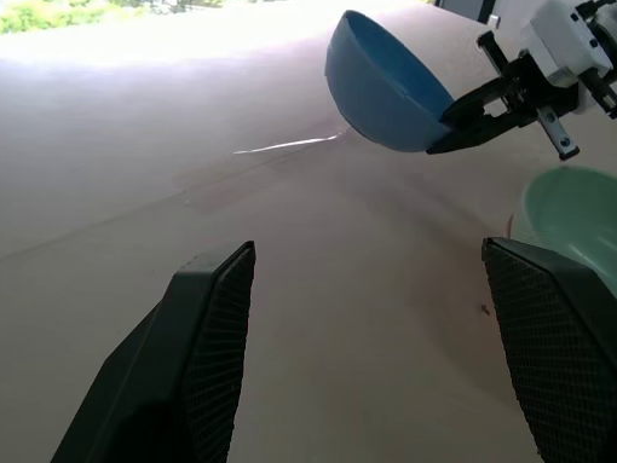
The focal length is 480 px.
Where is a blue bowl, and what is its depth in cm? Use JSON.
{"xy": [387, 93], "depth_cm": 31.3}
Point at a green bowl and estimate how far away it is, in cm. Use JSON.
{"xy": [586, 214], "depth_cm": 31.8}
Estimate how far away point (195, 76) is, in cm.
52.3
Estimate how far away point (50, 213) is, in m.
0.33
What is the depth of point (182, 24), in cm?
64.1
